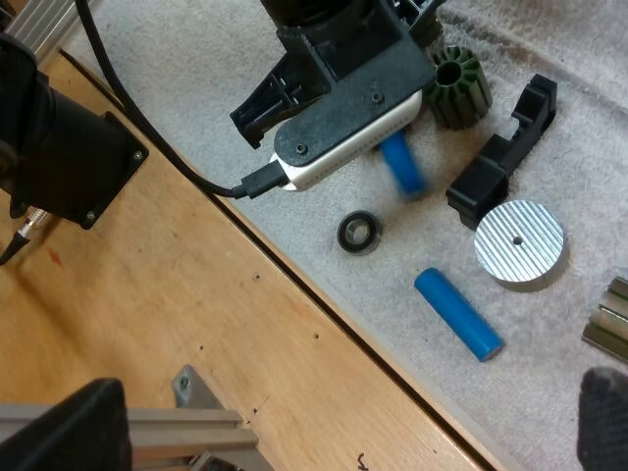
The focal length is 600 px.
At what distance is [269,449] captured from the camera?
0.410m

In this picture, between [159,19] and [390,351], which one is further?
[159,19]

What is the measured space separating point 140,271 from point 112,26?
0.272 metres

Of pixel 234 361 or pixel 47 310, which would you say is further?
pixel 47 310

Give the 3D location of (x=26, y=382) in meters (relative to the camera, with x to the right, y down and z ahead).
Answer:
(-0.260, 0.121, 0.531)

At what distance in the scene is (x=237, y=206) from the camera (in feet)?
1.569

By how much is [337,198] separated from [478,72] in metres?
0.131

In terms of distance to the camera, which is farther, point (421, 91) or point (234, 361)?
point (234, 361)

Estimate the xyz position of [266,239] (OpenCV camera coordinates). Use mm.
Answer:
(-42, -4, 460)

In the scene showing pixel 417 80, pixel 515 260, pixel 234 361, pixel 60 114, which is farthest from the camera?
pixel 60 114

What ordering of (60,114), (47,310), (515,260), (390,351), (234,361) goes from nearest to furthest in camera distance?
(515,260) < (390,351) < (234,361) < (60,114) < (47,310)

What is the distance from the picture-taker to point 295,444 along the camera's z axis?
40.2 cm

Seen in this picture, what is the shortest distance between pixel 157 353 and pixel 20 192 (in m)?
0.172

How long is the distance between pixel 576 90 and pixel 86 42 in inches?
19.12

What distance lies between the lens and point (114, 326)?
0.503m

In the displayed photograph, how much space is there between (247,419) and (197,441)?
79mm

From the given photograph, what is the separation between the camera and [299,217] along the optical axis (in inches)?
17.71

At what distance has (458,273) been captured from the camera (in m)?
0.385

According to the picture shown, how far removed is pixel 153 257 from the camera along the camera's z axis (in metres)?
0.504

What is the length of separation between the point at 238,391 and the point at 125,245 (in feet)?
0.583

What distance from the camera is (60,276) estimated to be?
549 mm

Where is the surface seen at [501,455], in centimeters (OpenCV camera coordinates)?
(10.4, 12.1, 34.6)

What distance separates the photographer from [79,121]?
0.497 meters
